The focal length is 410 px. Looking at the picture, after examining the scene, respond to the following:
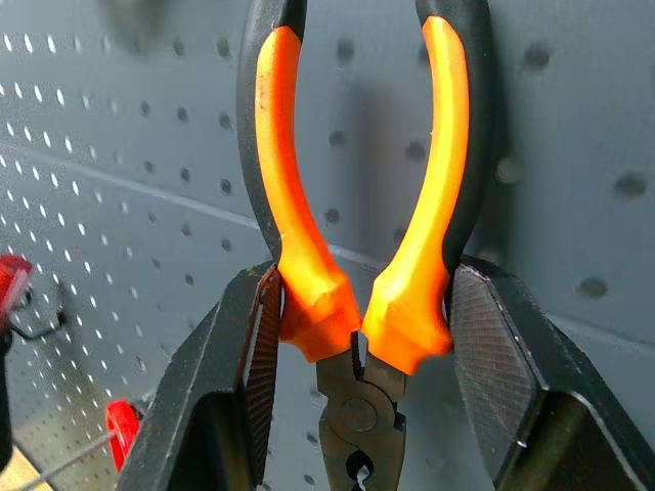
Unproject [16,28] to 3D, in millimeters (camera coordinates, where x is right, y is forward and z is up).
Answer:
(-146, 192, 103)

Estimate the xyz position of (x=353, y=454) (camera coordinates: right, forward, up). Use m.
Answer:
(0.008, 0.102, -0.053)

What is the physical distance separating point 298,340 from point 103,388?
0.743 ft

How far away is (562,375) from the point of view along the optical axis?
6.0 centimetres

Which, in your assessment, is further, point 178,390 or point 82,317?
point 82,317

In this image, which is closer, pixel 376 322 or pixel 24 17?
pixel 376 322

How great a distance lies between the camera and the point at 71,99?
7.37 inches

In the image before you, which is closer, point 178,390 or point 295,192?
point 178,390

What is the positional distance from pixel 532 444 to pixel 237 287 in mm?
56

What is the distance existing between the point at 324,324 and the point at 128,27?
140 mm

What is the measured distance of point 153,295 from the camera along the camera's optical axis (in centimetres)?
19.8

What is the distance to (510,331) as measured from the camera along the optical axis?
0.220 feet

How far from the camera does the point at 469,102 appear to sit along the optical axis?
78 mm

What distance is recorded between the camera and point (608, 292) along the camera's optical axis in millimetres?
96

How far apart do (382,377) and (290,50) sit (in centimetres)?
7.4

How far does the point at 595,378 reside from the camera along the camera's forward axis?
6.1 centimetres

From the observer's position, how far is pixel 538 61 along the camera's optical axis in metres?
0.086

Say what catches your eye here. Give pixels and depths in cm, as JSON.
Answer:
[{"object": "pliers", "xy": [315, 274], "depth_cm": 8.7}]
